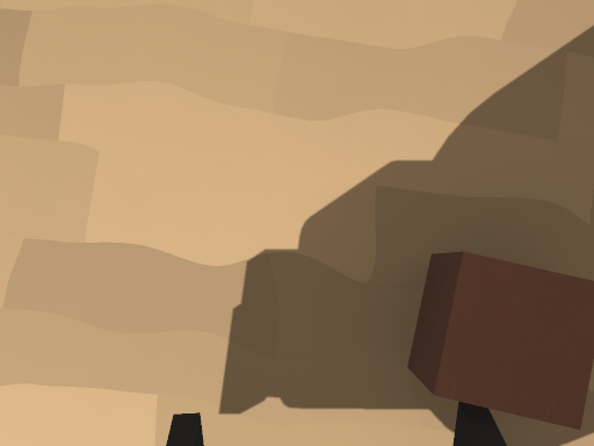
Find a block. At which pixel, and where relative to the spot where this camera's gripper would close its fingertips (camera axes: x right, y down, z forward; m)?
(506, 337), offset (0.039, -0.029, -0.012)

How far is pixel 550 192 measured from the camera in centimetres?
15.8

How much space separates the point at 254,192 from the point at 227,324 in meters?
0.04

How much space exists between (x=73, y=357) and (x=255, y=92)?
9.4 cm

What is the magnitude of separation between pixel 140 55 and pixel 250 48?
3.3 cm

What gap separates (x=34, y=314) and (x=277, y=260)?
0.07 metres

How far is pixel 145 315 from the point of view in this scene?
0.16m

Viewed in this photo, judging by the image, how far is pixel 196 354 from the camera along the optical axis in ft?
0.51

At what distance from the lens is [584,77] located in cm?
16.0

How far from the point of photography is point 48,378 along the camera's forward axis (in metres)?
0.16

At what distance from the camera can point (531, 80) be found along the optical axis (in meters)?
0.16

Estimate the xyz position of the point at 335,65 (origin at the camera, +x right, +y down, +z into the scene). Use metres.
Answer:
(0.012, -0.047, 0.162)

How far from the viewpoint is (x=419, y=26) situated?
0.16m

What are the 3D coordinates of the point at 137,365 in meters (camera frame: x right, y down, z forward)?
(-0.046, 0.041, 0.157)

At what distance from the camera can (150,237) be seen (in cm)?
16.0
